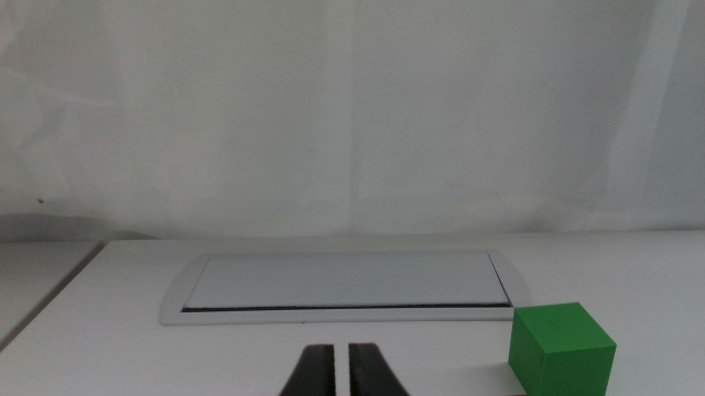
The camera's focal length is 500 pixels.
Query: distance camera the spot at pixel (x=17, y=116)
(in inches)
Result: 19.9 in
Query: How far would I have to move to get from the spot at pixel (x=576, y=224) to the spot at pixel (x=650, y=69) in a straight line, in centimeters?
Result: 17.6 cm
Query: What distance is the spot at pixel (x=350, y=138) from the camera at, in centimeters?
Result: 50.7 cm
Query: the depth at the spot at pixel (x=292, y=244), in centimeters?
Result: 52.7 cm
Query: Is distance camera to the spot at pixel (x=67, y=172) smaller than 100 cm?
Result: yes
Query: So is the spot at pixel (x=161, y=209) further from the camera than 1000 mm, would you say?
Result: no
